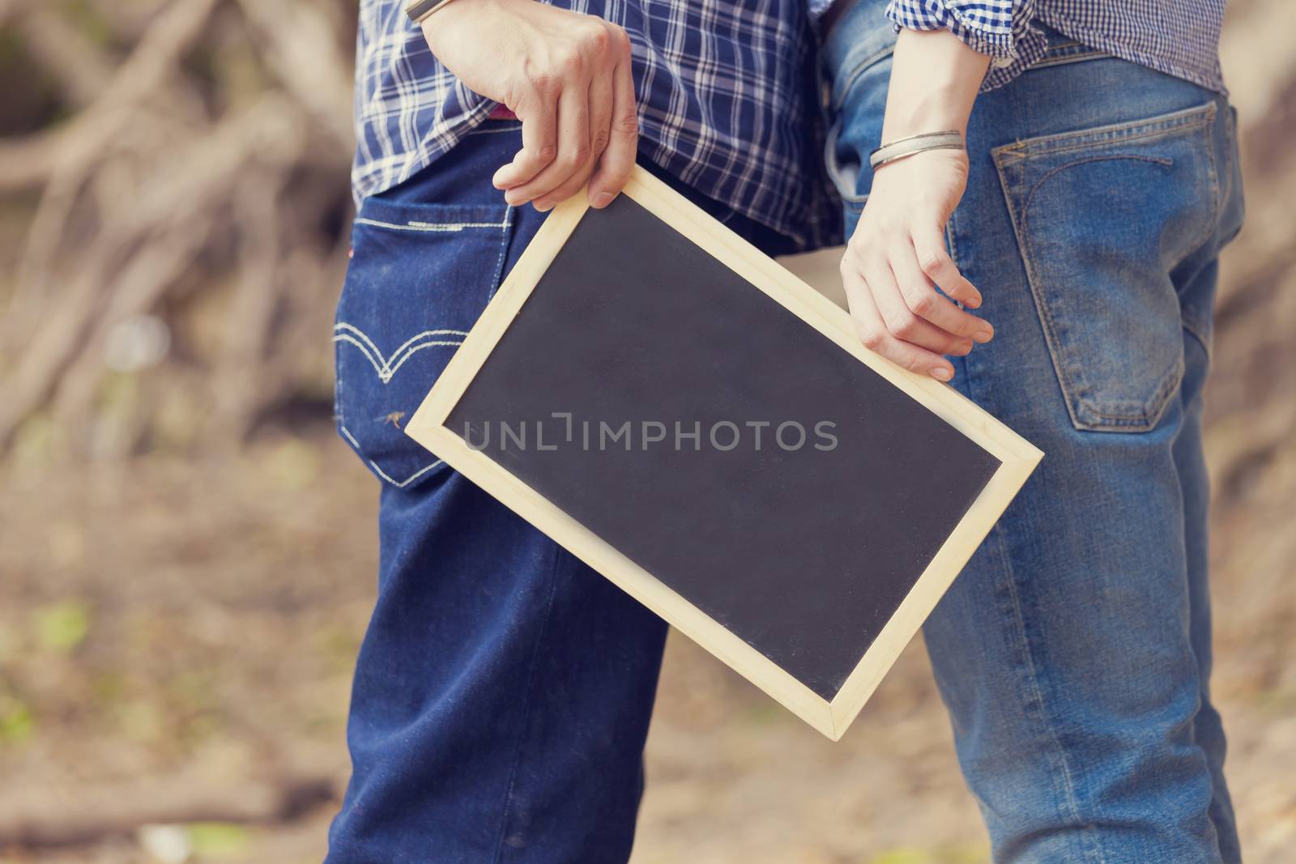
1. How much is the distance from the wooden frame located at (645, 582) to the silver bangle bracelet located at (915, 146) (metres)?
About 0.289 m
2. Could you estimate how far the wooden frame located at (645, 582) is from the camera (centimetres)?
About 104.3 cm
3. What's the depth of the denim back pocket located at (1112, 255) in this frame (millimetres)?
About 1050 mm
